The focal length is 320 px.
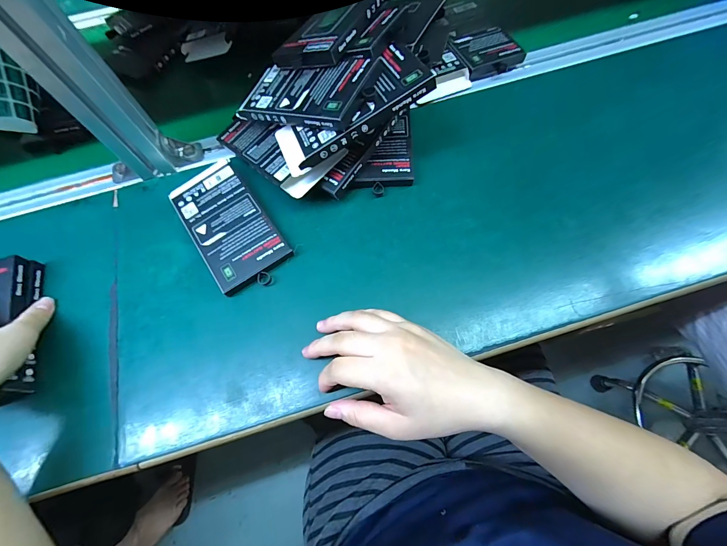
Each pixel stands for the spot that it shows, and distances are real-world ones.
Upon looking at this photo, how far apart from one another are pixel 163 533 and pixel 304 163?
39.43 inches

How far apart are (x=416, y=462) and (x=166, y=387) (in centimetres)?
32.1

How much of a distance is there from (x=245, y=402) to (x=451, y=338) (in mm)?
191

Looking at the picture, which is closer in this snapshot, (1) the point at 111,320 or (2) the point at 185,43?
(1) the point at 111,320

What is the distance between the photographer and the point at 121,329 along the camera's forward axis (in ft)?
1.008

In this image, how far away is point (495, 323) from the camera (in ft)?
0.950

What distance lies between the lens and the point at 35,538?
0.761 ft

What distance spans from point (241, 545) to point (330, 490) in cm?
64.0

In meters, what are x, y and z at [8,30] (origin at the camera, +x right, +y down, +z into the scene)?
(-0.256, -0.175, 0.229)

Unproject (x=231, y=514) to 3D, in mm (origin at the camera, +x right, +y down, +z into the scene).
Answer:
(-350, 639, 844)

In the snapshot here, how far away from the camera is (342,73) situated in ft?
0.981

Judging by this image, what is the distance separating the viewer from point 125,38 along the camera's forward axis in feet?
1.484

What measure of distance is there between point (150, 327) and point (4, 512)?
0.491 ft

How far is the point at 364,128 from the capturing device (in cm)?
29.1

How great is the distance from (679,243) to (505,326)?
197 millimetres

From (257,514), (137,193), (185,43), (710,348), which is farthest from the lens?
(257,514)

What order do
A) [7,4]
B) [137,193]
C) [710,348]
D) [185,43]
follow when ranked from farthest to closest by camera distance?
[710,348]
[185,43]
[137,193]
[7,4]

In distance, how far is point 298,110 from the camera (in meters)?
0.301

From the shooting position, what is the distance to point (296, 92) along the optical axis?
0.311 m

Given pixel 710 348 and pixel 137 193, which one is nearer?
pixel 137 193

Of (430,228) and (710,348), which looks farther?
(710,348)

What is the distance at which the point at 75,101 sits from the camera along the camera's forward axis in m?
0.281

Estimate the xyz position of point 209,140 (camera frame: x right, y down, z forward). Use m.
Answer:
(-0.191, -0.164, 0.392)
